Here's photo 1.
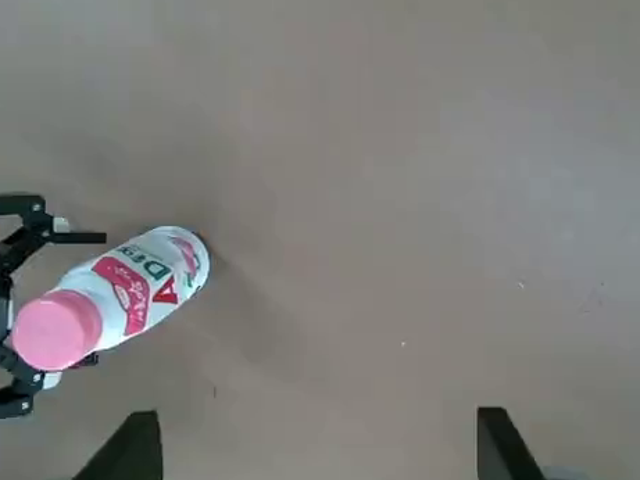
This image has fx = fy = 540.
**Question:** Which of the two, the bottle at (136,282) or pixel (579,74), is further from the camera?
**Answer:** Comparing pixel (579,74) and the bottle at (136,282), the more distant object is pixel (579,74).

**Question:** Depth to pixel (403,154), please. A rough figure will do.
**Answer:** As far as I can tell, pixel (403,154) is 0.45m from the camera.

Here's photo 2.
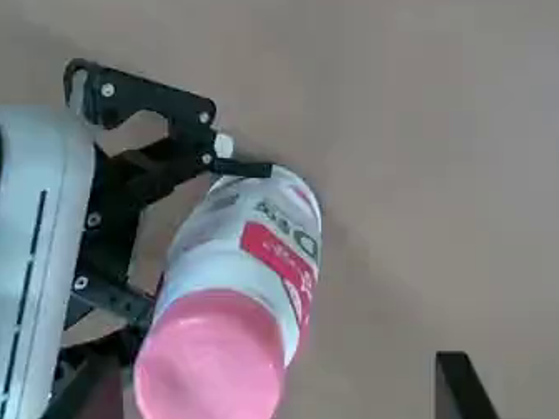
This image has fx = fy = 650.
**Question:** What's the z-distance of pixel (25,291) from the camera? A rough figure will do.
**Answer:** Looking through the camera, pixel (25,291) is about 0.16m away.

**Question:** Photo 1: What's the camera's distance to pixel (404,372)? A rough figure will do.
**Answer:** Pixel (404,372) appears at a camera distance of 0.48m.

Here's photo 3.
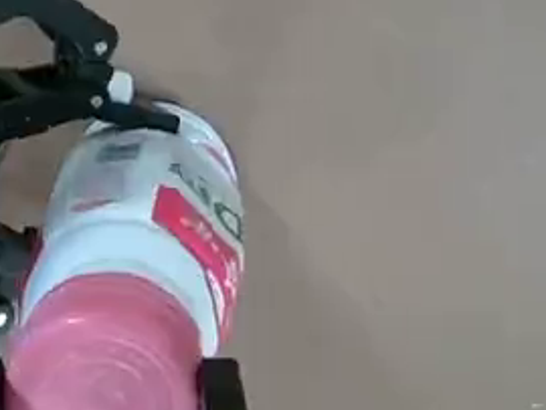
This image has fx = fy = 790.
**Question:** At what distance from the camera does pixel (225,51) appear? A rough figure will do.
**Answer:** Measured from the camera, pixel (225,51) is 0.33m away.

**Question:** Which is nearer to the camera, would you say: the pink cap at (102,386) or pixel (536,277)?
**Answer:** From the camera's viewpoint, the closer of the pink cap at (102,386) and pixel (536,277) is the pink cap at (102,386).

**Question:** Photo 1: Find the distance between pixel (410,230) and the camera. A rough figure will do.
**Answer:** The depth of pixel (410,230) is 0.46m.

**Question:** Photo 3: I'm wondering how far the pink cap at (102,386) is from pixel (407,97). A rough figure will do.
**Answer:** distance from pixel (407,97) to the pink cap at (102,386) is roughly 0.23m

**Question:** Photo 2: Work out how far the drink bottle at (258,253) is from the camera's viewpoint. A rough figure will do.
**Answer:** The drink bottle at (258,253) appears at a camera distance of 0.21m.

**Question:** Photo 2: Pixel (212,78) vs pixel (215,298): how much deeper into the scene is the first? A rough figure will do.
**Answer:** Behind pixel (215,298), at a greater camera distance, sits pixel (212,78), by 0.17m.

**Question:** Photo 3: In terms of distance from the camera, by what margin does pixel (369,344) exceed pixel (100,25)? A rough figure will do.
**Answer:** Behind pixel (100,25), at a greater camera distance, sits pixel (369,344), by 0.14m.

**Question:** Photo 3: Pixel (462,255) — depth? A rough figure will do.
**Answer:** The estimated depth of pixel (462,255) from the camera is 0.36m.

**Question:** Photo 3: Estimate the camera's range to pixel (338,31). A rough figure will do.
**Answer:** Pixel (338,31) appears at a camera distance of 0.33m.

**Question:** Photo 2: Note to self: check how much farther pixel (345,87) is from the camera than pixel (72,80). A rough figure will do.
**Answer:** From the viewpoint, pixel (345,87) is farther than pixel (72,80) by approximately 0.11m.

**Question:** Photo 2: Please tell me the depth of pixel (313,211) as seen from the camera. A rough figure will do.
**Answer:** The z-distance from the camera to pixel (313,211) is 0.33m.

